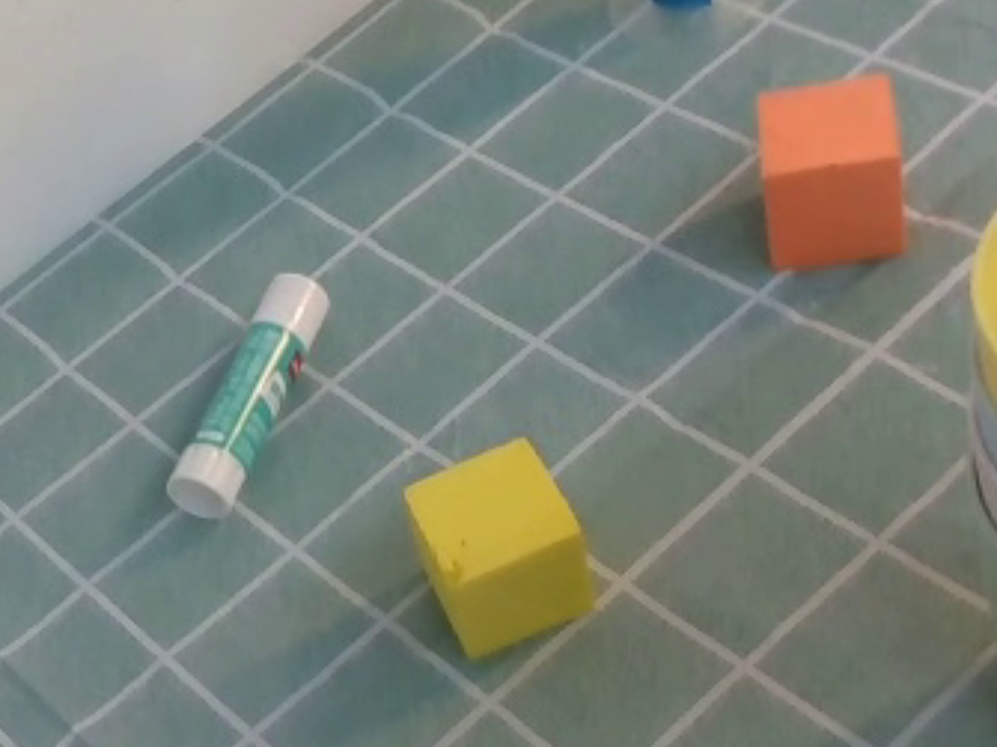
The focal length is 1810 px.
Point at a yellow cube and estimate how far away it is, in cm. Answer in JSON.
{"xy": [495, 531], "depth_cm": 44.3}
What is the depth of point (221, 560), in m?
0.51
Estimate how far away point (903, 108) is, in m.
0.55
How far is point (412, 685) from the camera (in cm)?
46.7
